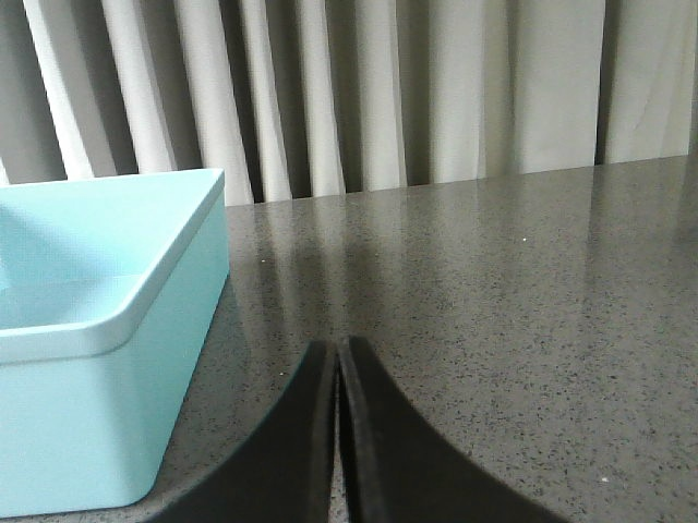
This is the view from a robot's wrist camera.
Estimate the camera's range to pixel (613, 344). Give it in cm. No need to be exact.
36 cm
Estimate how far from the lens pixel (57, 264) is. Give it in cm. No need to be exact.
53 cm
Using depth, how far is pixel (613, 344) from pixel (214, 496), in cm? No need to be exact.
36 cm
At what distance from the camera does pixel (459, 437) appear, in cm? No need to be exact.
29 cm
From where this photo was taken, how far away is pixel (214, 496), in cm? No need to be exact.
6 cm
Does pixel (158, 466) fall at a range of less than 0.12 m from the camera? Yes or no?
no
